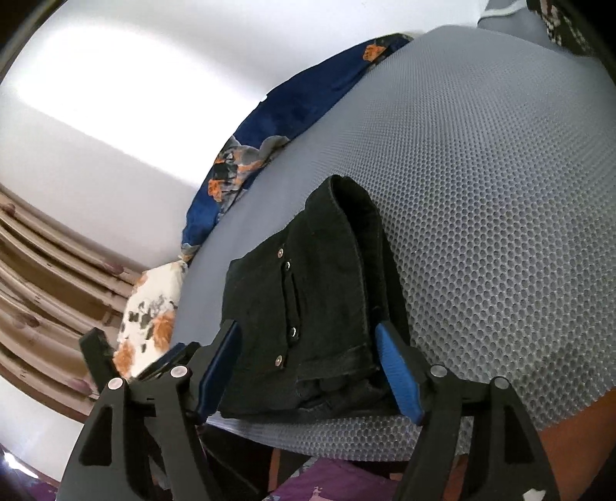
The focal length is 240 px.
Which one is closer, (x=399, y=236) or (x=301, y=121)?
(x=399, y=236)

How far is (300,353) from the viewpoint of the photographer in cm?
15.9

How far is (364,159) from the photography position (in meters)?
0.269

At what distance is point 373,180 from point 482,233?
140 millimetres

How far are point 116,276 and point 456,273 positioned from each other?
1371 millimetres

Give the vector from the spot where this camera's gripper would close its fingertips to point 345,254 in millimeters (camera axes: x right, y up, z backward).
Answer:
(24, 42, -19)

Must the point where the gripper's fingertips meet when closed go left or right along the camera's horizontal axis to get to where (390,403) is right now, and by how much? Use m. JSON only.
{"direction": "right", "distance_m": 0.047}

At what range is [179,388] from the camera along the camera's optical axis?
0.211 feet

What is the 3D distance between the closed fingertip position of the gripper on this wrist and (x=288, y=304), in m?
0.067

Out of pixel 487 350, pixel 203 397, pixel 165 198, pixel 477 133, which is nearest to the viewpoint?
pixel 203 397

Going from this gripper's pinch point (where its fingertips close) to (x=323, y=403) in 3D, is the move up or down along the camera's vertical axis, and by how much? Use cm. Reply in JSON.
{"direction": "down", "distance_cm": 4.8}

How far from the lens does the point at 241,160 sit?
0.529 metres

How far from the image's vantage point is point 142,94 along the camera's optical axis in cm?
40.6

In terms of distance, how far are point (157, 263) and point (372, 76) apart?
1.237 meters

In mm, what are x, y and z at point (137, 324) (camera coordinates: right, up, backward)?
(-693, -254, -768)

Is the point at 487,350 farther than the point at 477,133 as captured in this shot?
No

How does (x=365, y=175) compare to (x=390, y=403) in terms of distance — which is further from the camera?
(x=365, y=175)

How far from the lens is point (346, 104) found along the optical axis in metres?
0.365

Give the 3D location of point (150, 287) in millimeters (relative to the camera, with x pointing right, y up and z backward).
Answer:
(-670, -108, -856)

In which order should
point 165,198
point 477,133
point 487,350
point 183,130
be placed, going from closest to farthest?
point 487,350 → point 477,133 → point 183,130 → point 165,198

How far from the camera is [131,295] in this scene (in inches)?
34.21

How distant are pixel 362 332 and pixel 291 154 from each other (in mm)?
433

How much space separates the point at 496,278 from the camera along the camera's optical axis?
0.371ft

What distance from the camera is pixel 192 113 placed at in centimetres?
49.3

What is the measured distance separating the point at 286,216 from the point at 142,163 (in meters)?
0.617

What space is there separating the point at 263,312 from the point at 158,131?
0.658 m

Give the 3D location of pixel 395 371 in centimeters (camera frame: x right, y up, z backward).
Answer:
(3.6, -4.4, -8.3)
